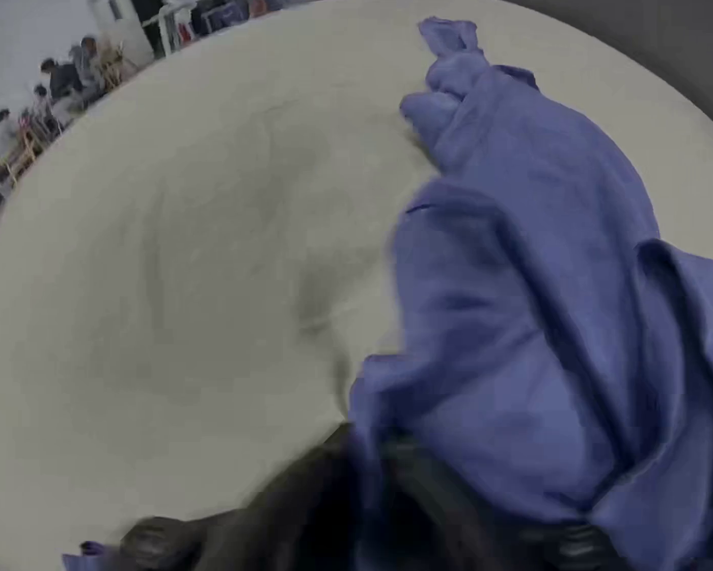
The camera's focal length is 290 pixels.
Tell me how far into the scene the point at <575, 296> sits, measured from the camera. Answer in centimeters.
Somewhere near 14.0 centimeters.
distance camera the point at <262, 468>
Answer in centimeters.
Somewhere near 10.7 centimeters.
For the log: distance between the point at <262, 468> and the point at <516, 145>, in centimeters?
Straight line: 26.3 centimeters.
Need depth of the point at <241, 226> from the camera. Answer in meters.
The camera is 0.172 meters from the point at <241, 226>.
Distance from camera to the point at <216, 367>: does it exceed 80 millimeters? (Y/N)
Y
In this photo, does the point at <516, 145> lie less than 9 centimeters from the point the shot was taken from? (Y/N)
N
